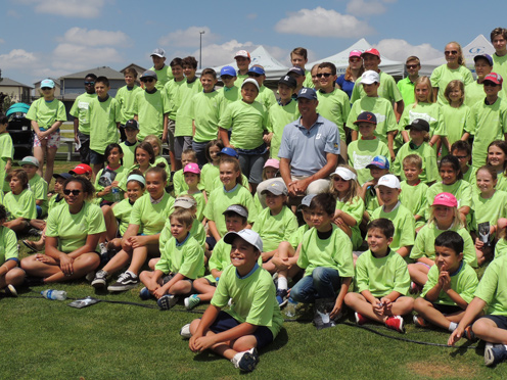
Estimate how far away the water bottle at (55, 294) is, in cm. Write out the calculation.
Edge pixels: (40, 293), (66, 295)
Real size: about 28.5 cm
Apparent size = sqrt((66 - 40)^2 + (295 - 293)^2) = 26 px
Focal length: about 560 px
Depth = focal length * real size / apparent size = 560 * 28.5 / 26 = 613.8 cm
